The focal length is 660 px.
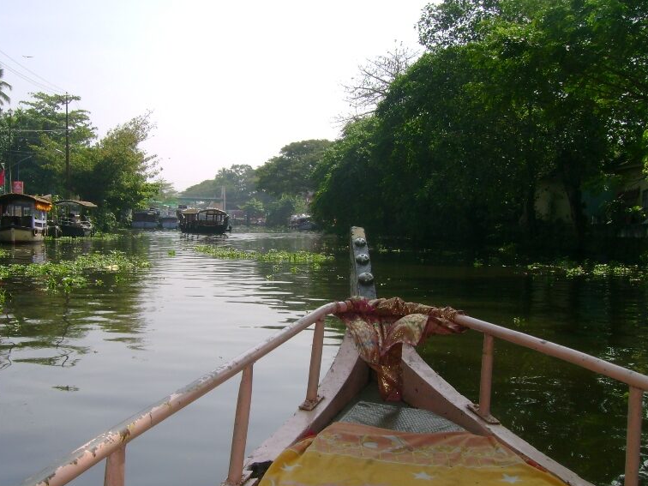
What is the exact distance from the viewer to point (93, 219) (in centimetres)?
4789

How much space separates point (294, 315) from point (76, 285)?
637 centimetres

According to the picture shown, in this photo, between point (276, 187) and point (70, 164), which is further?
point (276, 187)

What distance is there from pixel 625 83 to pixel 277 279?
30.6 ft

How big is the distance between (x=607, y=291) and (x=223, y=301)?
915 centimetres

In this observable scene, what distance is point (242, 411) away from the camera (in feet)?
9.76

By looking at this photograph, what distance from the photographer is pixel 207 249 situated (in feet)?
101

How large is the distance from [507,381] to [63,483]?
6.73 m

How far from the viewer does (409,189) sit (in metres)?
31.5

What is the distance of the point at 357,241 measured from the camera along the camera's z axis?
7412 millimetres

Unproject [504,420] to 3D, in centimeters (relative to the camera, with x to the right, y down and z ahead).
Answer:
(167, 164, 611)

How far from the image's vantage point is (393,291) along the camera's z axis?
15498 mm

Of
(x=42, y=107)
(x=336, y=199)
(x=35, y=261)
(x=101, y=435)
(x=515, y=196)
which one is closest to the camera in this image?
(x=101, y=435)

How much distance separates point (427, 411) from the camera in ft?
15.2

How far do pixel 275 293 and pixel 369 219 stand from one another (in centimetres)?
2524

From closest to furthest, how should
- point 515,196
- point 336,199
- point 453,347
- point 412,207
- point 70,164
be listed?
point 453,347 → point 515,196 → point 412,207 → point 336,199 → point 70,164

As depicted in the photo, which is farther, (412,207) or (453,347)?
(412,207)

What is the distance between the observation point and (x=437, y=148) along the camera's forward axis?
24.2 metres

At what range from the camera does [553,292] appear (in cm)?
1560

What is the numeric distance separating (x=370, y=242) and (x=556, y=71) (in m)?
24.1

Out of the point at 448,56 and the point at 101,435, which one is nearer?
the point at 101,435

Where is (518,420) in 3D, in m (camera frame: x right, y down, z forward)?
(1.79, 1.64, 6.11)

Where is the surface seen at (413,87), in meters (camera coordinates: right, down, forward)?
(3.44, -6.02, 25.97)
